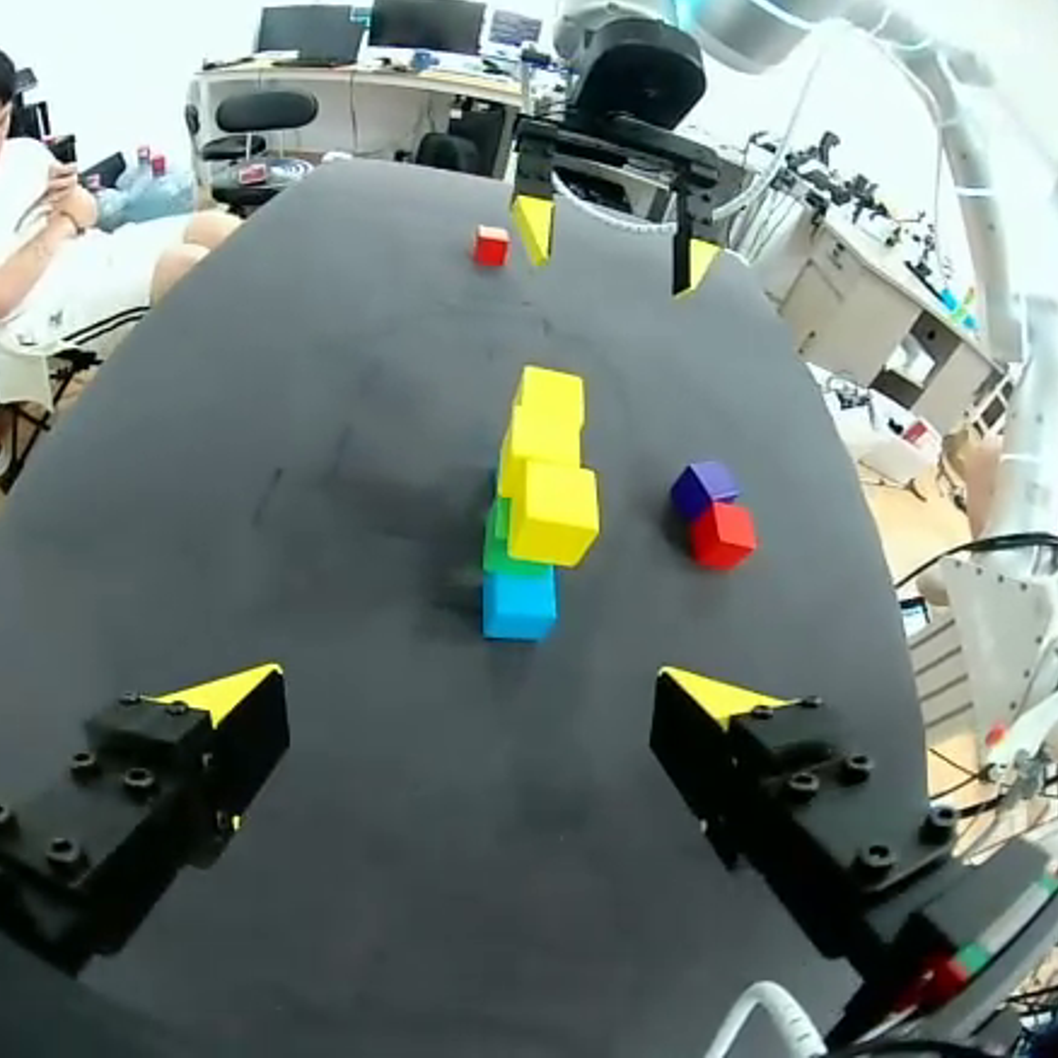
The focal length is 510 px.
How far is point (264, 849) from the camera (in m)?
0.168
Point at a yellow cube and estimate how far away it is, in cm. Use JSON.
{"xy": [554, 513], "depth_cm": 19.5}
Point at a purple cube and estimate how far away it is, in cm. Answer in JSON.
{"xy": [704, 484], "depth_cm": 30.6}
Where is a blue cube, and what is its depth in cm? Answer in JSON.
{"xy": [518, 600], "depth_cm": 23.5}
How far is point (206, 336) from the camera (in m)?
0.354
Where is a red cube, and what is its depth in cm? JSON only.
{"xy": [721, 532], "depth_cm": 28.4}
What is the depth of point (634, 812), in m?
0.204
